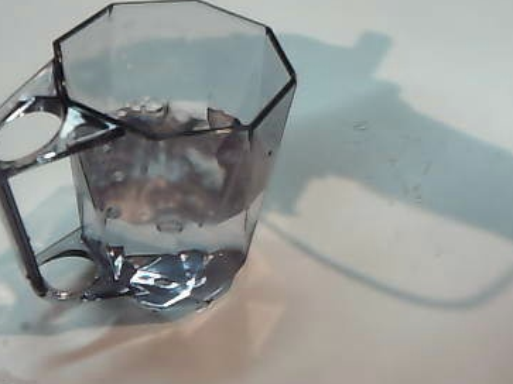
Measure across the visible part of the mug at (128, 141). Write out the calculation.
Physical size ≈ 12.1 cm
Edge pixels: (81, 298), (171, 0)
Size in pixels = √((171 - 81)² + (298 - 0)²) = 311 px
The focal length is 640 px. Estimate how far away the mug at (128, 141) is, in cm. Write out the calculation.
Distance = focal length × physical size / size in pixels = 640 × 12.1 / 311 = 24.9 cm
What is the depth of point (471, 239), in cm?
30.8
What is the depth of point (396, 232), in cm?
30.6
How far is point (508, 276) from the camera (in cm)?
29.3
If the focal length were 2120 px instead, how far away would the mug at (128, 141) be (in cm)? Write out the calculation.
Distance = focal length × physical size / size in pixels = 2120 × 12.1 / 311 = 82.5 cm
